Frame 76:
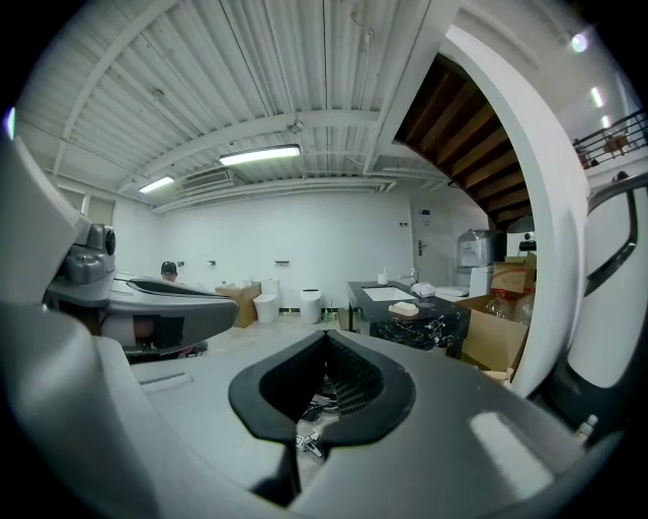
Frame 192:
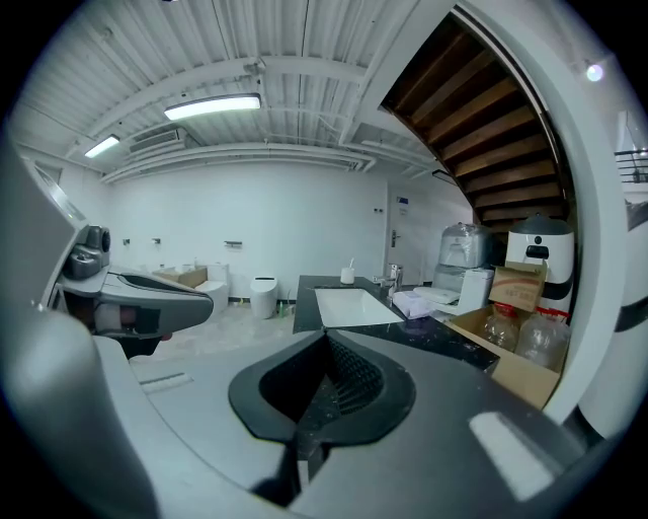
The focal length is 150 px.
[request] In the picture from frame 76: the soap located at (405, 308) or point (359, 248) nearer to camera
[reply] The soap located at (405, 308)
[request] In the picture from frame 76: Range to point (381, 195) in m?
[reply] About 3.21 meters
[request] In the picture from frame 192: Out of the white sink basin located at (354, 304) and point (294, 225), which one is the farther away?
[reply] Point (294, 225)
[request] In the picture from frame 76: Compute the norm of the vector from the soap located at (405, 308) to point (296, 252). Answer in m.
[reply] About 2.75 meters
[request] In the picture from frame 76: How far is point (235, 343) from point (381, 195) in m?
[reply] About 3.87 meters
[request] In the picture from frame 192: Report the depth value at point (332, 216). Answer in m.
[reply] About 2.75 meters
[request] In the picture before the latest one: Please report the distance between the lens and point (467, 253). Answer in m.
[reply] About 1.49 meters
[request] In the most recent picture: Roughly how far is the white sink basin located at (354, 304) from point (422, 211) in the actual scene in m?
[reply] About 3.29 meters
